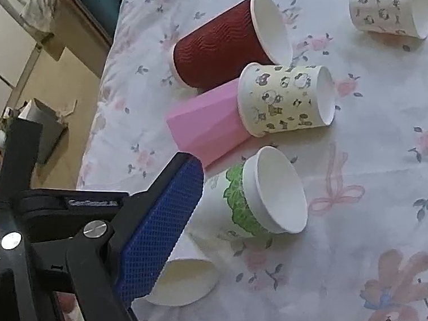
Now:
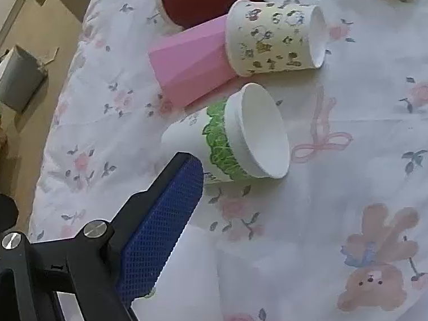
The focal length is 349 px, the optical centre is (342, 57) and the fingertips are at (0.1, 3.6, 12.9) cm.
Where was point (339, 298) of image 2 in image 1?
out of view
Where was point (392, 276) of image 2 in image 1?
[409, 315]
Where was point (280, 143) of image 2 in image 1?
[297, 199]
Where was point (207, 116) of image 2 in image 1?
[226, 180]
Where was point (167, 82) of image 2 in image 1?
[186, 146]
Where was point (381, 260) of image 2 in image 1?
[398, 302]
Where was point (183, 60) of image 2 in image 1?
[200, 125]
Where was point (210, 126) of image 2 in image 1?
[229, 189]
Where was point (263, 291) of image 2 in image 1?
out of view
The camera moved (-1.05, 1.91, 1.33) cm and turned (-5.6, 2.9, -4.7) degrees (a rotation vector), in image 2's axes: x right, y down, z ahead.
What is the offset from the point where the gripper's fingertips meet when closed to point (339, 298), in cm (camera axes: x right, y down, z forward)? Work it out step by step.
In image 1: out of view, so can't triangulate
Depth by eye: about 19.0 cm
Right of the camera: about -0.2 cm
Down from the camera: about 15.8 cm
Offset = (right, down, depth) - fingertips = (-0.2, 15.8, 19.0) - (0.1, 3.6, 12.9) = (-0.3, 12.2, 6.1) cm
Is that point where the fingertips would close? no
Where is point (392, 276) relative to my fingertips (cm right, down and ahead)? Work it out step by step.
In image 1: (409, 315)
Lens distortion: too large to triangulate
Depth by eye: about 19.4 cm
Right of the camera: about 3.3 cm
Down from the camera: about 14.3 cm
Offset = (right, down, depth) - fingertips = (3.3, 14.3, 19.4) - (0.1, 3.6, 12.9) = (3.2, 10.7, 6.5) cm
Is that point where the fingertips would close? no
